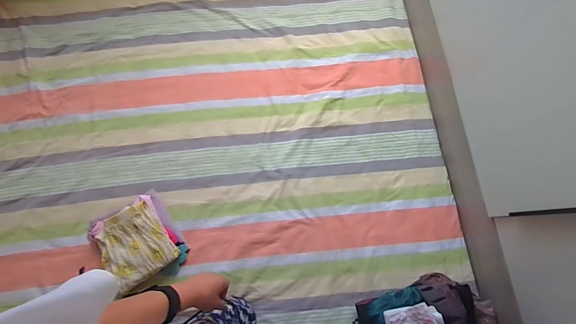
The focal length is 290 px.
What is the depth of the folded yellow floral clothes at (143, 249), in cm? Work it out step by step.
Opposite edges: (104, 268), (164, 230)
Actual size ≈ 22.1 cm
Size in pixels = √((164 - 104)² + (268 - 230)²) = 71 px
Depth = focal length × actual size / size in pixels = 290 × 22.1 / 71 = 90.3 cm
